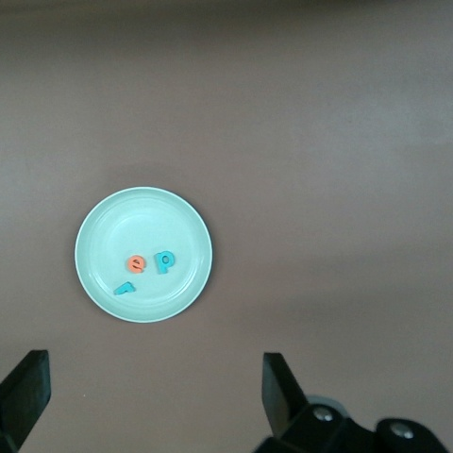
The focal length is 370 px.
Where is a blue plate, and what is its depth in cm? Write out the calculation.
Location: (148, 226)
Edge pixels: (95, 206), (191, 302)
Apparent size = √((191 − 95)² + (302 − 206)²) = 136 px
Physical size ≈ 19.9 cm
Depth = focal length × physical size ÷ apparent size = 370 × 19.9 ÷ 136 = 54.1 cm
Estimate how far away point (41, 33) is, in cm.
53.2
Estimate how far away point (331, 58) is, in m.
0.545
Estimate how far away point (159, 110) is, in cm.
54.3
